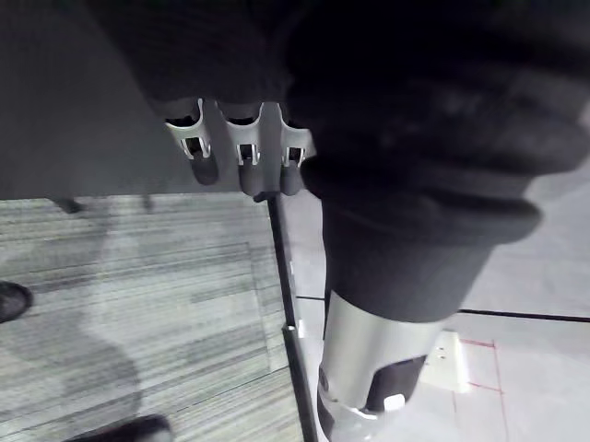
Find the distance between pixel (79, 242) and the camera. 547 millimetres
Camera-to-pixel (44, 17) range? 150 millimetres
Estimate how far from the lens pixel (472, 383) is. 415 millimetres
